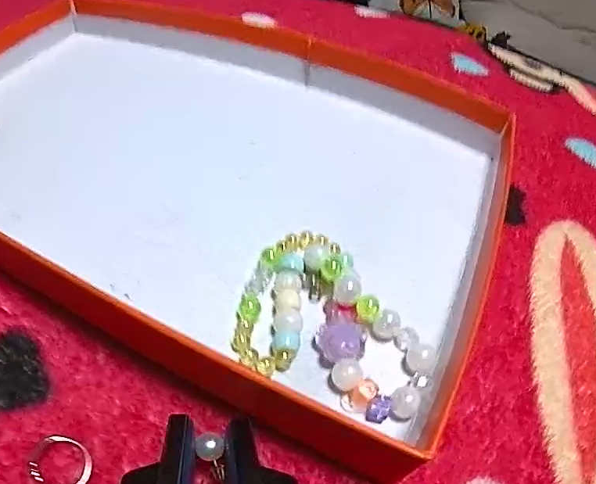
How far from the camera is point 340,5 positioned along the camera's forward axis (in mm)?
398

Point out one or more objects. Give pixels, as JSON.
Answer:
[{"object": "silver ring", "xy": [63, 463]}]

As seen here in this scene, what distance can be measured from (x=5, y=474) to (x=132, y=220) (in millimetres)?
108

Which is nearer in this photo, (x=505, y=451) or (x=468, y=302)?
(x=505, y=451)

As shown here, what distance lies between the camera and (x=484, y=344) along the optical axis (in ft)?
0.54

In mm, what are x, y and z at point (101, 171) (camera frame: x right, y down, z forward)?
(-87, -33, 202)

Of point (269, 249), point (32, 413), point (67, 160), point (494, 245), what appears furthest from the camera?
point (67, 160)

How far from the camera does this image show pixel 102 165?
0.671ft

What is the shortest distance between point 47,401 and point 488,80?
336mm

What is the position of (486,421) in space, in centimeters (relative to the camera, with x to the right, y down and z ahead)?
(6.5, 5.6, 14.3)

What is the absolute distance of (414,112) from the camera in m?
0.25

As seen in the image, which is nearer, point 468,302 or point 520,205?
point 468,302

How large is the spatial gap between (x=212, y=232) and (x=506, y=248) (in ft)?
0.42

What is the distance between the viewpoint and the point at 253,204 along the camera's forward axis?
196mm

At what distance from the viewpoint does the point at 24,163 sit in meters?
0.20

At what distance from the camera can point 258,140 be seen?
0.744 ft

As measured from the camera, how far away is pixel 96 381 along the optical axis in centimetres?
13.6

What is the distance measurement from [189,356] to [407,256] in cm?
10.1
